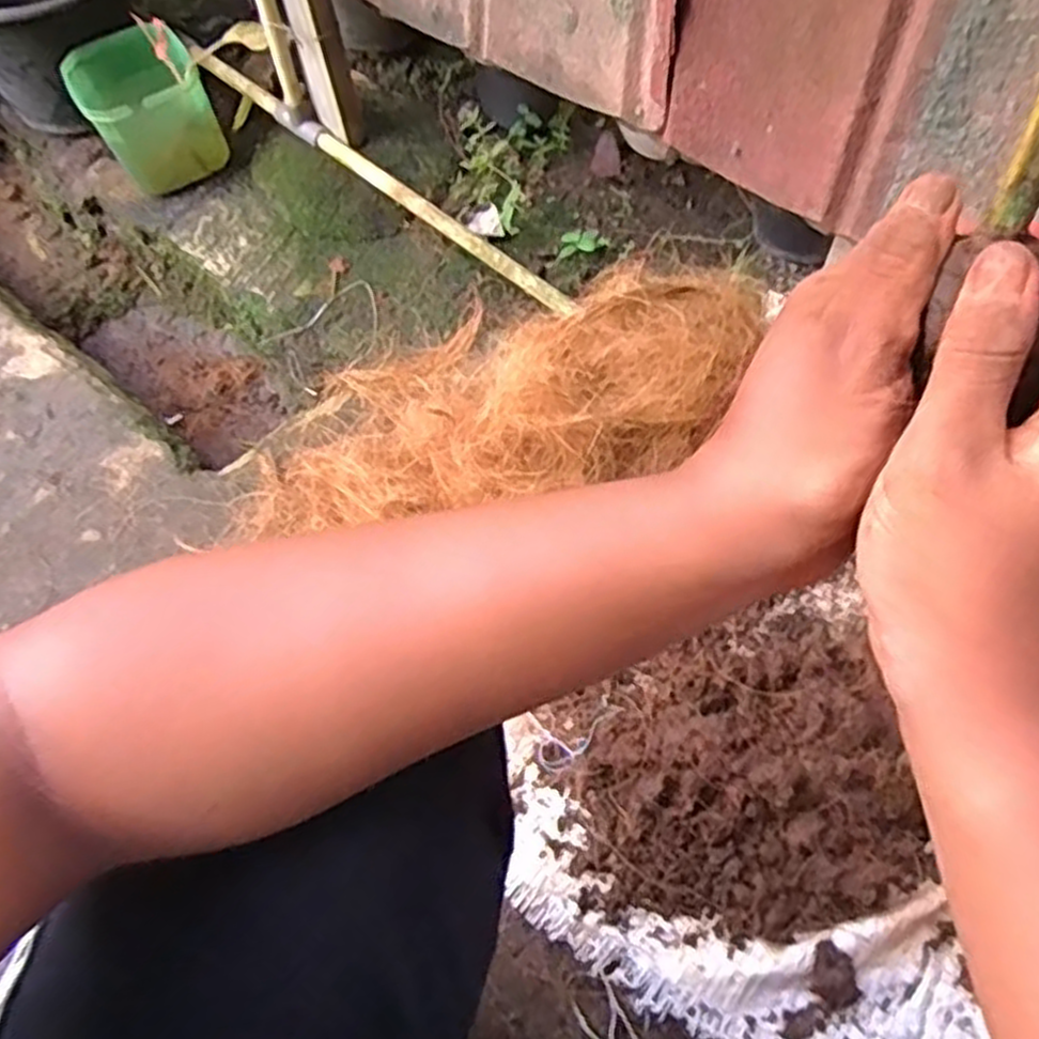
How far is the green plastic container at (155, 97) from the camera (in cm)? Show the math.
Edges: (107, 35), (185, 188)
True span ≈ 23.4 cm
Span in pixels = √((185 − 107)² + (188 − 35)²) = 172 px
Focal length ≈ 830 px
Depth = focal length × true span / span in pixels = 830 × 23.4 / 172 = 112.9 cm
